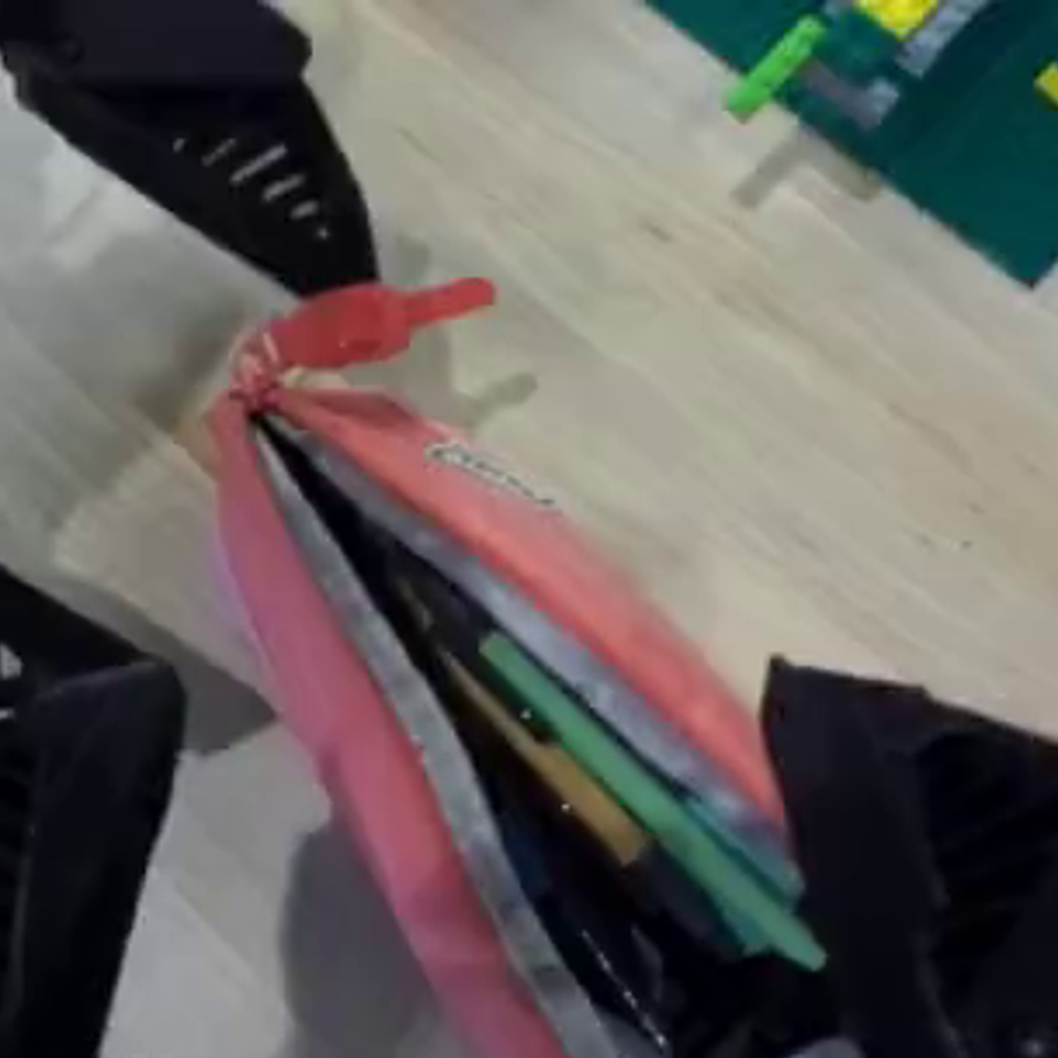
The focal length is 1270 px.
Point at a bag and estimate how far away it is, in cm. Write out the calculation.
Location: (525, 730)
Edge pixels: (361, 843), (698, 656)
Span in pixels = √((698 − 361)² + (843 − 656)²) = 385 px
True span ≈ 8.5 cm
Depth = focal length × true span / span in pixels = 1270 × 8.5 / 385 = 28.0 cm
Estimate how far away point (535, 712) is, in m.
0.296
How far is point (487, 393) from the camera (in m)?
0.378
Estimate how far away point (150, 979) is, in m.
0.356
